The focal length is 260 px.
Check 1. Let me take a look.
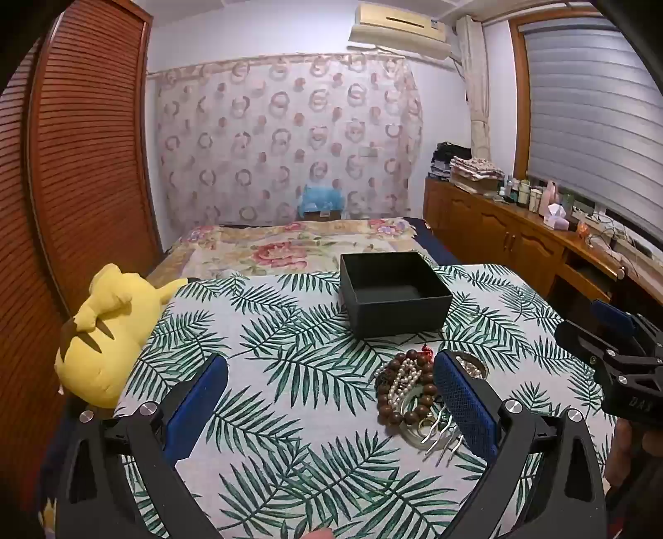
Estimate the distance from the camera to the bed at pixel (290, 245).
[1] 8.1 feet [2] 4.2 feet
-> 2
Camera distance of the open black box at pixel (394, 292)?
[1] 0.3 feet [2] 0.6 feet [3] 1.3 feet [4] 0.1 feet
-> 3
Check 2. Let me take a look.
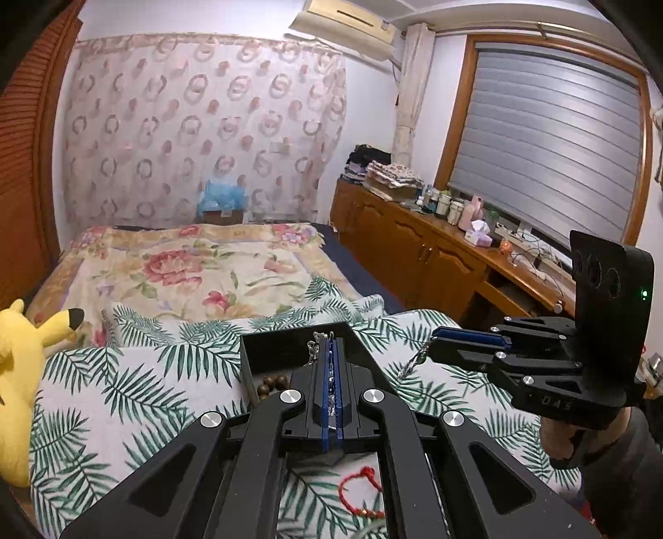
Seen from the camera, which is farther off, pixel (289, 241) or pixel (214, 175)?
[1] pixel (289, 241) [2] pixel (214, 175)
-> 2
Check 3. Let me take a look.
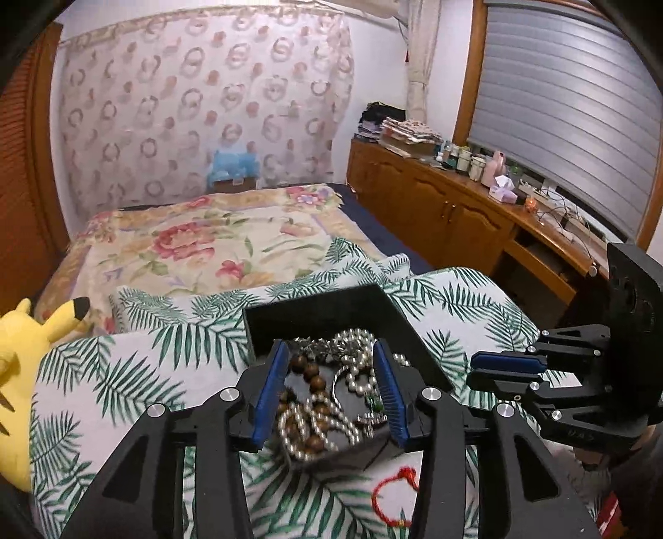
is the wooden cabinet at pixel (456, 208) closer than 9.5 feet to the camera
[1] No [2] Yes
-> 2
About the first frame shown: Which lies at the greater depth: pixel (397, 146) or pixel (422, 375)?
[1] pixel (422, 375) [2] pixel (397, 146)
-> 2
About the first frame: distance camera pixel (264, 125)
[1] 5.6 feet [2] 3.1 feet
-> 1
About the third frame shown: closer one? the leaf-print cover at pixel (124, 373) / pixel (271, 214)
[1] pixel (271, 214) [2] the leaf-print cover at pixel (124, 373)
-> 2
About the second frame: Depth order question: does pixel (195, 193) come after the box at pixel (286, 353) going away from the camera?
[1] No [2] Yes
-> 2
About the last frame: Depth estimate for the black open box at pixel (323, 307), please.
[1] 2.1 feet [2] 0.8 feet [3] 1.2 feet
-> 2
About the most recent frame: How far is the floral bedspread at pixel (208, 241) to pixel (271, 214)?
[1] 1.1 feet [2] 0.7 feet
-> 1
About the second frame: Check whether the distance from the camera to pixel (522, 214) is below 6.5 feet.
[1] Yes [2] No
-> 1
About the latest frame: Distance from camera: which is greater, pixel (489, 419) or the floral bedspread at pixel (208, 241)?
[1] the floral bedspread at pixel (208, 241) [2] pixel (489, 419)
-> 1
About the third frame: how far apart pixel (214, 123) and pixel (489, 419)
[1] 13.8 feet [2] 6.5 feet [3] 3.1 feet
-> 2
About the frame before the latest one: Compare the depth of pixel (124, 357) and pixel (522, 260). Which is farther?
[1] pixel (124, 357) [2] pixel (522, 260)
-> 2
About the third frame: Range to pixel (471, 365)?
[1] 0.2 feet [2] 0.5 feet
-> 2
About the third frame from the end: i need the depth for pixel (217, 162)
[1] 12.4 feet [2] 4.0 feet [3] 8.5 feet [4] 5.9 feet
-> 4
